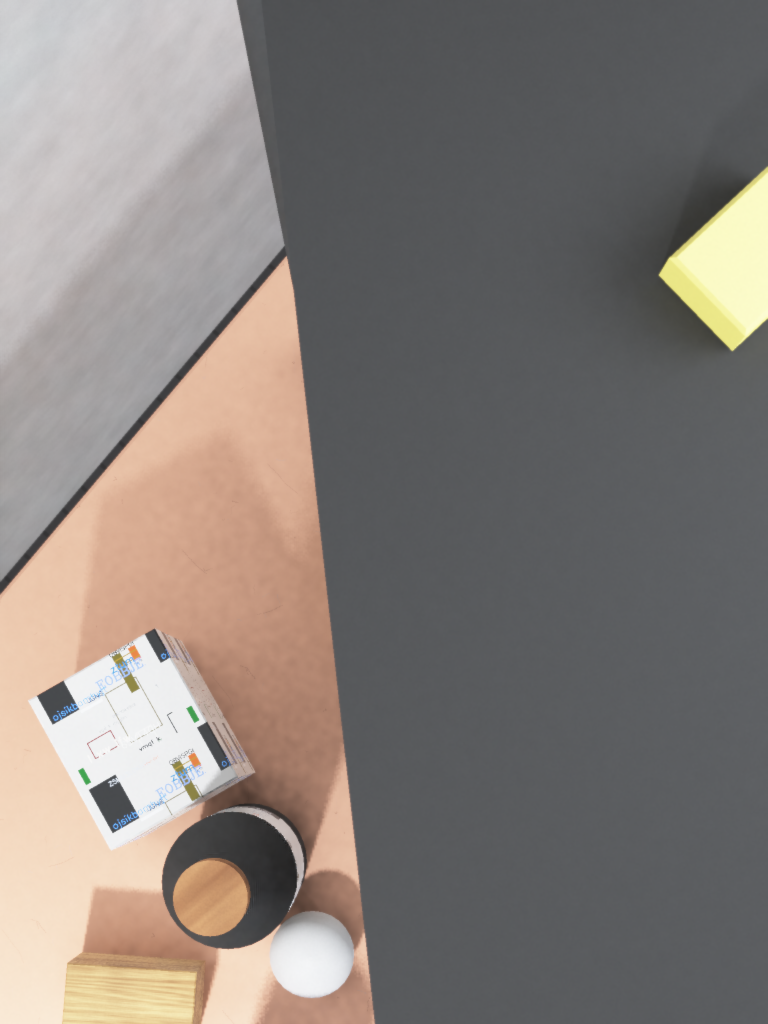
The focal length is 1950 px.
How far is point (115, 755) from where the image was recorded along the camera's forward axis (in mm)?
894

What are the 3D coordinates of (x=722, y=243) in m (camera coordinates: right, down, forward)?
(0.079, -0.063, 0.456)

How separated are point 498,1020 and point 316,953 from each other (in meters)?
0.523

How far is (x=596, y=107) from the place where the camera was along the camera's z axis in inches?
18.87

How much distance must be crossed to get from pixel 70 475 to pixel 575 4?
4.750ft

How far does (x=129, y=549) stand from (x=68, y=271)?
0.452 meters

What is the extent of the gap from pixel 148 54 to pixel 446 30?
806 mm

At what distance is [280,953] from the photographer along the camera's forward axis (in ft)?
3.183

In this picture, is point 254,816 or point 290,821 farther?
point 290,821

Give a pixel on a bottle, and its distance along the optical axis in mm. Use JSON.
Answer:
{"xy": [234, 875], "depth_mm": 783}

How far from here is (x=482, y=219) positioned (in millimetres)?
476

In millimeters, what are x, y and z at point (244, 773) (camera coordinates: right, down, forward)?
(-67, 126, 940)

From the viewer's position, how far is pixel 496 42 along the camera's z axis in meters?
0.481

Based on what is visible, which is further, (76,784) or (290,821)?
(290,821)

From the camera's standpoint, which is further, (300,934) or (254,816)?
(300,934)

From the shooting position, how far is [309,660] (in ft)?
3.358

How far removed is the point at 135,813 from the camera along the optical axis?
0.891m

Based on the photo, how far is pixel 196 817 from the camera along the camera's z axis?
101.4cm
